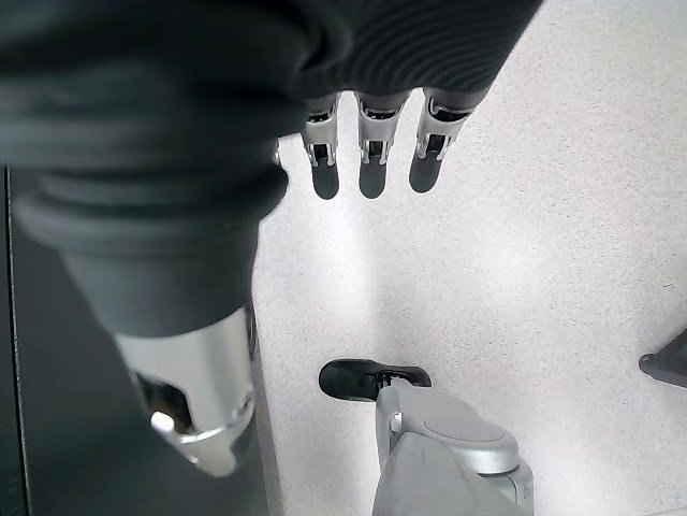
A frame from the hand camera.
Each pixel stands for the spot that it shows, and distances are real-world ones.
Q1. How far does the spot at (550, 324) sit from the spot at (315, 360)?
A1. 38.4 centimetres

Q2. Checking: how far is the spot at (469, 223) from my camera right now?
A2. 57.2 centimetres

Q3. How far is the spot at (629, 354) from the spot at (340, 497)?
A3. 50.6 centimetres

